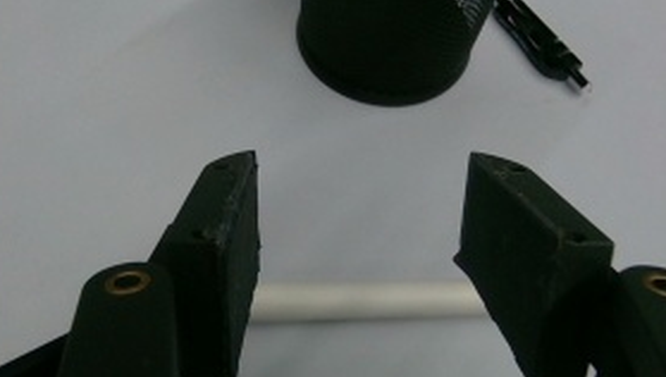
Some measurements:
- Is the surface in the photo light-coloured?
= Yes, it is.
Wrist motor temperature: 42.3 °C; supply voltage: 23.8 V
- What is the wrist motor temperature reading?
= 42.3 °C
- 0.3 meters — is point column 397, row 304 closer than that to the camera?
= Yes.
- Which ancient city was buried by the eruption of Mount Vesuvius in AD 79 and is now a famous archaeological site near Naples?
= Pompeii
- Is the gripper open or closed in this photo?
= The gripper is open.
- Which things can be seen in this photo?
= A white rod, a black round container, a black pen and two dark gripper jaws are in view on a pale surface.
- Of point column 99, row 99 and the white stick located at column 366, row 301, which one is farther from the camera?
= point column 99, row 99
